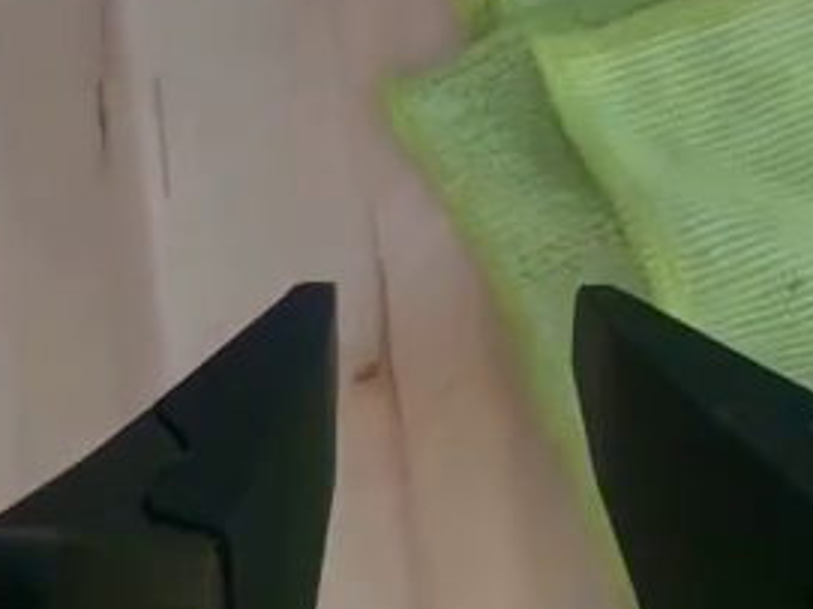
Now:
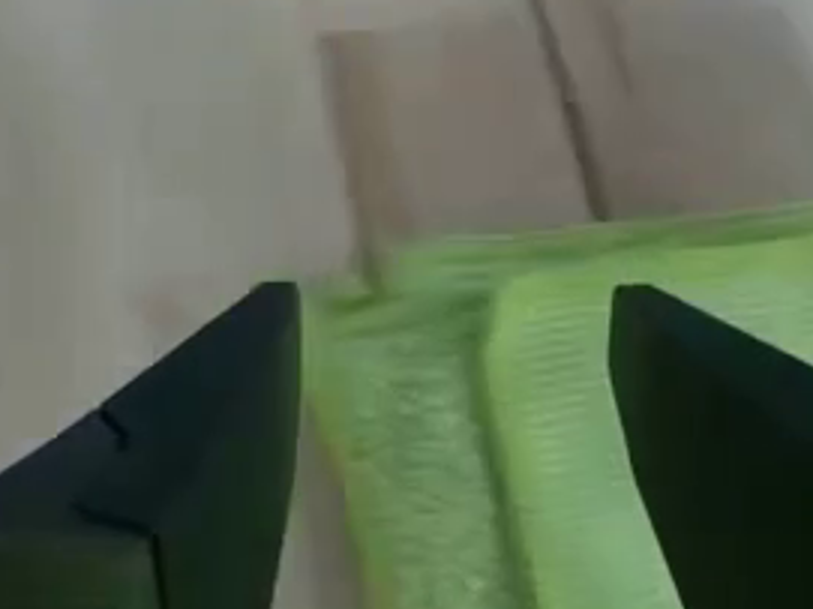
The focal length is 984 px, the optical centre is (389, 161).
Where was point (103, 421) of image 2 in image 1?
on the gripper
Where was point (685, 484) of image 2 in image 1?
on the gripper
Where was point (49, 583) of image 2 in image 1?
on the gripper
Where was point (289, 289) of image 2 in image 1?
on the gripper
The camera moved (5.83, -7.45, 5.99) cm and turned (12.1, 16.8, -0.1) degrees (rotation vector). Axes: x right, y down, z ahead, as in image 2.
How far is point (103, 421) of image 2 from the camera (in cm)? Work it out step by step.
In image 1: it moves with the camera, so can't triangulate
Estimated depth ~ 7.1 cm
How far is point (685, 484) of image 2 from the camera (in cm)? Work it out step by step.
In image 1: it moves with the camera, so can't triangulate
Estimated depth ~ 8.8 cm
